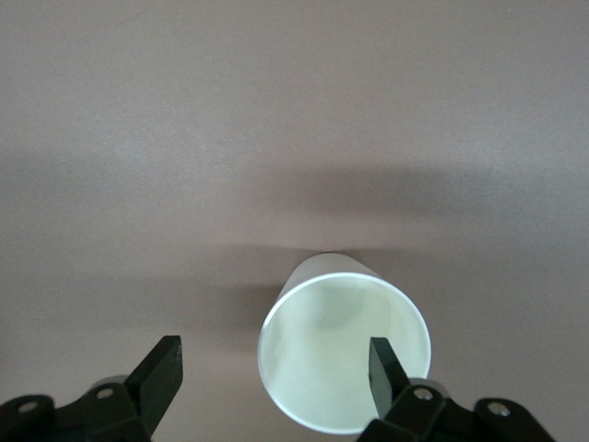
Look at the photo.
Would the gripper still be short of the cup after advancing 0.1 m in the direction it points?
A. No
B. Yes
A
I need to center on the cup. Shift left or right?
A. left
B. right
B
